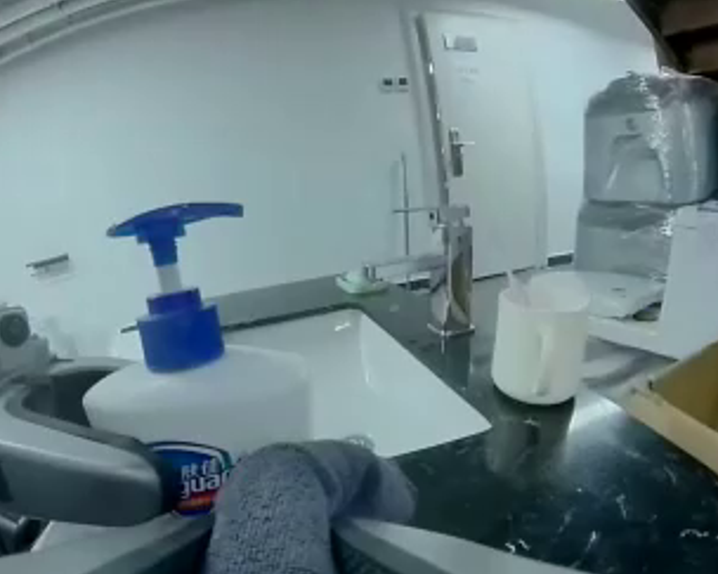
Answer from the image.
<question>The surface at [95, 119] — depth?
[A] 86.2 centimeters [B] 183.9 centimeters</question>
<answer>[B]</answer>
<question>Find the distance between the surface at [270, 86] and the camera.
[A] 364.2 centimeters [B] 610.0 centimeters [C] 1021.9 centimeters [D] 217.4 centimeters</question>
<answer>[D]</answer>
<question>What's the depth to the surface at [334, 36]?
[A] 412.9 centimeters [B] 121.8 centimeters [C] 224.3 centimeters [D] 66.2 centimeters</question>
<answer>[C]</answer>
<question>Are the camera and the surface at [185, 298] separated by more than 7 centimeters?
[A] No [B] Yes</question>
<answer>[B]</answer>
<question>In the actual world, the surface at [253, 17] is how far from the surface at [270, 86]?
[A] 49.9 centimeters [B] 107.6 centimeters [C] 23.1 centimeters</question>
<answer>[A]</answer>
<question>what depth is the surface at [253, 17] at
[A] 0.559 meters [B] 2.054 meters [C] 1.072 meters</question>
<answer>[B]</answer>
